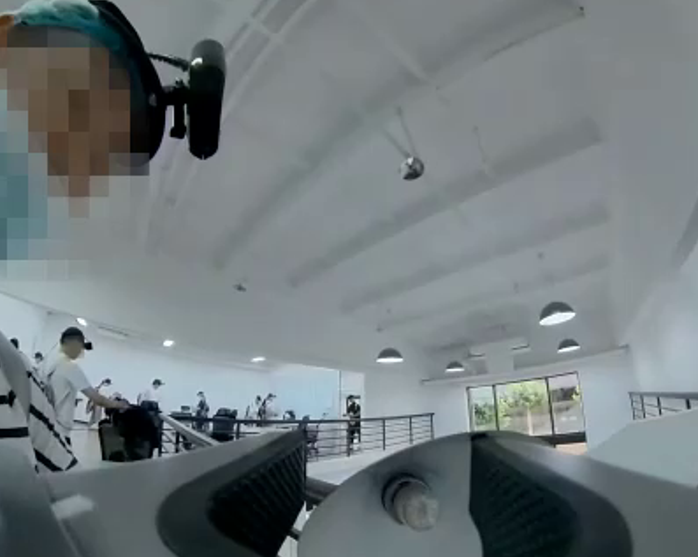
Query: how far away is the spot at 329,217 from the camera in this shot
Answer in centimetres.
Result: 364.6
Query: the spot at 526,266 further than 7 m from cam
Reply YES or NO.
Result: NO.
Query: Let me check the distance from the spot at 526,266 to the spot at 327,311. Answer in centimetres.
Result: 420.0
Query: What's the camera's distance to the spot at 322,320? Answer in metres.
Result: 5.902
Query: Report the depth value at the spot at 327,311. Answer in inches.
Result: 236.5
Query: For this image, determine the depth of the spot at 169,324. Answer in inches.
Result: 160.2
